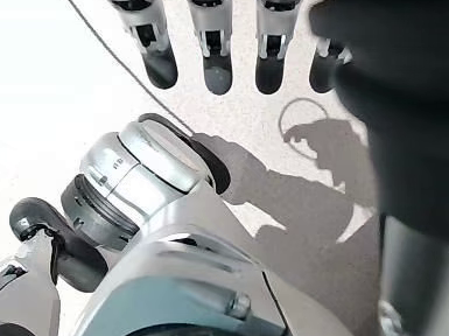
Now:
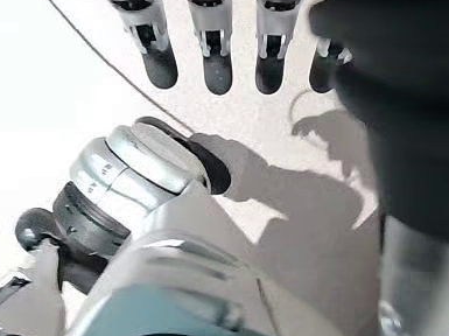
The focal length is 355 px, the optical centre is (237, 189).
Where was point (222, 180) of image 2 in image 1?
[222, 181]
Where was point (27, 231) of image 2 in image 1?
[23, 220]
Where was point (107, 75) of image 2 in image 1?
[113, 70]
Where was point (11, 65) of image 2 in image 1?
[17, 54]
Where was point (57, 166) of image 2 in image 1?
[57, 158]
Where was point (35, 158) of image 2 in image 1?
[35, 148]
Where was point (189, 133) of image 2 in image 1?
[190, 133]
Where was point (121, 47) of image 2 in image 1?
[129, 43]
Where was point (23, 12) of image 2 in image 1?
[33, 2]
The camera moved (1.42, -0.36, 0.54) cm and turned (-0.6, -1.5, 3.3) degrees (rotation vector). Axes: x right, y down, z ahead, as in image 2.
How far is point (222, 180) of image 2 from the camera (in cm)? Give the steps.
In image 1: (222, 181)
Lens distortion: small
Corrected for the turn = (222, 181) rotated by (0.6, 1.5, -3.3) degrees = (231, 178)
Shift in x = 231 - 222 = 9 px, too small to triangulate
Depth ~ 66.7 cm
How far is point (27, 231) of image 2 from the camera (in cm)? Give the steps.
In image 1: (23, 220)
Lens distortion: small
Corrected for the turn = (23, 220) rotated by (0.6, 1.5, -3.3) degrees = (38, 228)
Shift in x = 38 - 27 = 11 px
Pixels from centre = 38 - 237 = -199 px
Depth = (focal length * move right - pixels from centre * move ahead) / shift = (355 * 1.42 - (-199) * 0.54) / 11 = (504.1 - (-107.46)) / 11 = 611.56 / 11 = 55.6 cm
